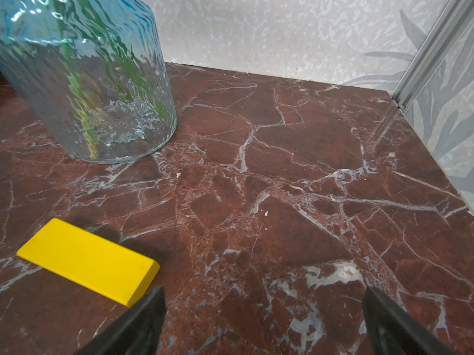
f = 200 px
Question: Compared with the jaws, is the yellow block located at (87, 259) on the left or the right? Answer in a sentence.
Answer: To reach the yellow block located at (87, 259), the hand has to go left.

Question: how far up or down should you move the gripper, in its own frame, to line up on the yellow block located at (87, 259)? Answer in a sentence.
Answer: The up/down offset of the yellow block located at (87, 259) from the tool axis, in the tool frame, is 2.9 cm down.

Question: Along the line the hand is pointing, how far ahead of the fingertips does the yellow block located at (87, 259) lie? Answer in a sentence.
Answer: Ignoring sideways offset, the yellow block located at (87, 259) is ahead of the fingertips along the approach axis by 4.6 cm.

